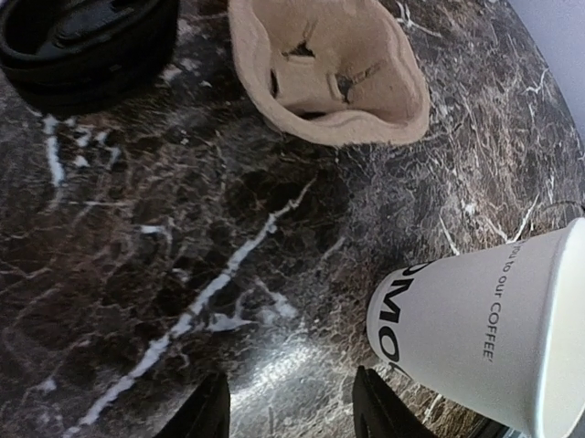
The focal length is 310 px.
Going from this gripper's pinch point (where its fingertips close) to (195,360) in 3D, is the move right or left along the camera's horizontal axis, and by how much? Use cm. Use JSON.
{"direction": "left", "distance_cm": 4.4}

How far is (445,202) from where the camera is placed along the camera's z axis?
201 mm

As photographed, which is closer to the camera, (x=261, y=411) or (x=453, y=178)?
(x=261, y=411)

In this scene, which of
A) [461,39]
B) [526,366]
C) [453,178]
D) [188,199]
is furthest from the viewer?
[461,39]

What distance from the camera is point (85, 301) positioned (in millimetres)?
119

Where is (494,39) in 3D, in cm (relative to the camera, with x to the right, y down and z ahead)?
(26.7, -23.1, 29.1)

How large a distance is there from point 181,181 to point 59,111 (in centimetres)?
7.3

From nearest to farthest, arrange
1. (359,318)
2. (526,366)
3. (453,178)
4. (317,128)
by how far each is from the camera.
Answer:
1. (526,366)
2. (317,128)
3. (359,318)
4. (453,178)

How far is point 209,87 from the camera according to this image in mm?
154

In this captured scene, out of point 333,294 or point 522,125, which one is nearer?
point 333,294

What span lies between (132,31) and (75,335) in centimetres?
13.7

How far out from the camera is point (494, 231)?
22.1cm

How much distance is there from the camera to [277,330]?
0.486 ft

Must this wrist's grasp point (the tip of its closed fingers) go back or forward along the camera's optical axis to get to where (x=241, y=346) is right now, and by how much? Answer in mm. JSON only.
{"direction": "forward", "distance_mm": 48}

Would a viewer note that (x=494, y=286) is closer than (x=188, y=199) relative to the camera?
Yes

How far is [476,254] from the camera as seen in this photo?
0.384 feet

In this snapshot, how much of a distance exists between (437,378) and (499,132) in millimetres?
254

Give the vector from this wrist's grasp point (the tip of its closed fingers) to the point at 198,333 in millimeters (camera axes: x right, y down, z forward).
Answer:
(-42, -2, 43)

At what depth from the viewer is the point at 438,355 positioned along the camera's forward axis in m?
0.10

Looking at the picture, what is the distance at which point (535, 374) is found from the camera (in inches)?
2.39

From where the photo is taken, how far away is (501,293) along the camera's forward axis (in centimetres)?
8.4

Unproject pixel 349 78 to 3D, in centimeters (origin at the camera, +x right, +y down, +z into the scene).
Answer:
(3.9, -8.6, 17.4)

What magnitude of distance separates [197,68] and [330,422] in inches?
8.25

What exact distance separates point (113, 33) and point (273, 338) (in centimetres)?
16.0

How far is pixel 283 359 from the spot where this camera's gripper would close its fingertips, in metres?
0.06

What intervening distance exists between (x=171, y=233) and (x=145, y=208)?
0.055 ft

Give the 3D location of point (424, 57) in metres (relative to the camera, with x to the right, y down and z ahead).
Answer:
(0.118, -0.138, 0.222)
